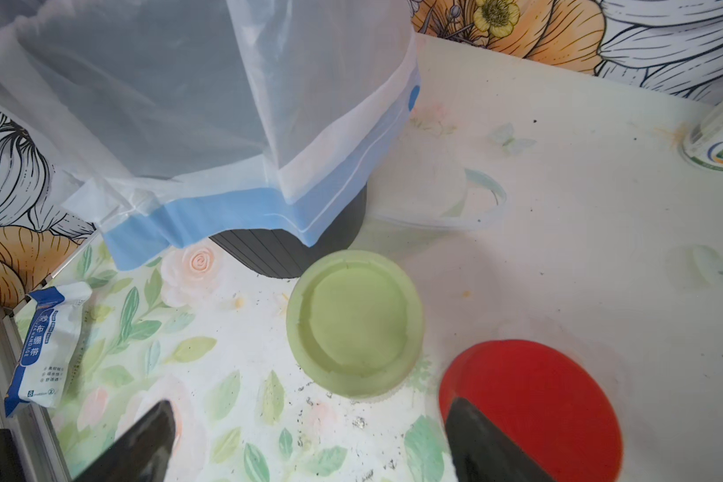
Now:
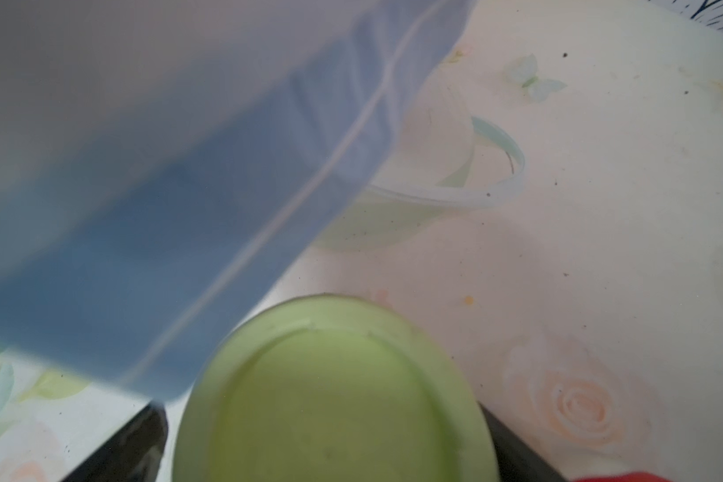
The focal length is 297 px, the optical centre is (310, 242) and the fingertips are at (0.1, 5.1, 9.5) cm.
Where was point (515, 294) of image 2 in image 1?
[502, 288]
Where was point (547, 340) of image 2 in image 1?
[529, 321]
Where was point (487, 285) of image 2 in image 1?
[480, 283]
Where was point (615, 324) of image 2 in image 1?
[583, 308]
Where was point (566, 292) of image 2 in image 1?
[543, 286]
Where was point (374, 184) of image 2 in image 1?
[393, 217]
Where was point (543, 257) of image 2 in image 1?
[523, 262]
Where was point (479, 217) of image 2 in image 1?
[473, 236]
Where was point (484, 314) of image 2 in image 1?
[478, 303]
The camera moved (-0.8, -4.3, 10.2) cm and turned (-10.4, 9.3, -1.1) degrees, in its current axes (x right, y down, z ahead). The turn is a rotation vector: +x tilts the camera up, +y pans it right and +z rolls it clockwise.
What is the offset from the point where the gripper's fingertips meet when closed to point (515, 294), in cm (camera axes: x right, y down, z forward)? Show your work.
Match in image 1: (502, 288)
Lens distortion: small
With the camera's turn undone = (502, 288) rotated by (10.4, -9.3, 1.1) degrees = (438, 235)
Disparity in x = 438 − 515 = -77 px
Pixels from centre = 438 − 310 = 128 px
Depth = (focal length × move right − pixels from centre × move ahead) ÷ disparity = (297 × (-0.8) − 128 × 10.2) ÷ (-77) = (-237.6 − 1305.6) ÷ (-77) = -1543.2 ÷ (-77) = 20.0 cm
Right of the camera ≈ 13.8 cm
Down from the camera ≈ 3.2 cm
From the fingertips = (right, down, depth) − fingertips = (13.8, 3.2, 20.0) − (0.1, 5.1, 9.5) = (13.7, -1.9, 10.5) cm
Between the fingers? no
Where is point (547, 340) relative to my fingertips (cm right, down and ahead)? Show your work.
Match in image 1: (529, 321)
Lens distortion: small
With the camera's turn undone = (529, 321) rotated by (10.4, -9.3, 1.1) degrees = (456, 264)
Disparity in x = 456 − 547 = -91 px
Pixels from centre = 456 − 310 = 146 px
Depth = (focal length × move right − pixels from centre × move ahead) ÷ disparity = (297 × (-0.8) − 146 × 10.2) ÷ (-91) = (-237.6 − 1489.2) ÷ (-91) = -1726.8 ÷ (-91) = 19.0 cm
Right of the camera ≈ 15.2 cm
Down from the camera ≈ 5.9 cm
From the fingertips = (right, down, depth) − fingertips = (15.2, 5.9, 19.0) − (0.1, 5.1, 9.5) = (15.1, 0.8, 9.5) cm
Between the fingers? no
